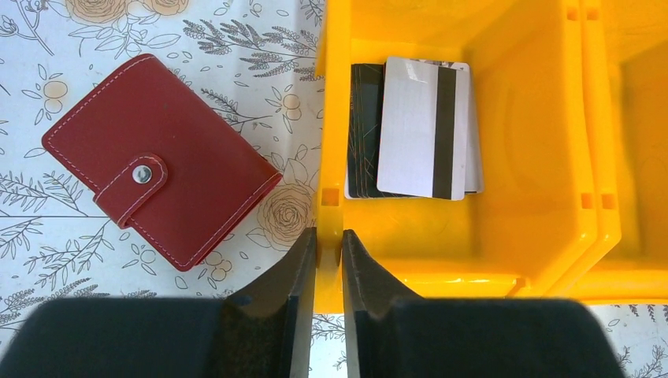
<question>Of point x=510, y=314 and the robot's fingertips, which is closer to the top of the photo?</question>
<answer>The robot's fingertips are closer to the top edge than point x=510, y=314.</answer>
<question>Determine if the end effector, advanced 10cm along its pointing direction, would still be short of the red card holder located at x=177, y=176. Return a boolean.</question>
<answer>false</answer>
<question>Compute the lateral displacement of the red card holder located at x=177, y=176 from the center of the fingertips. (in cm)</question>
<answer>8.3cm to the left, roughly.</answer>
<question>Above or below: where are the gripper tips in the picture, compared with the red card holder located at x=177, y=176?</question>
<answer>In the picture, the gripper tips are below the red card holder located at x=177, y=176.</answer>
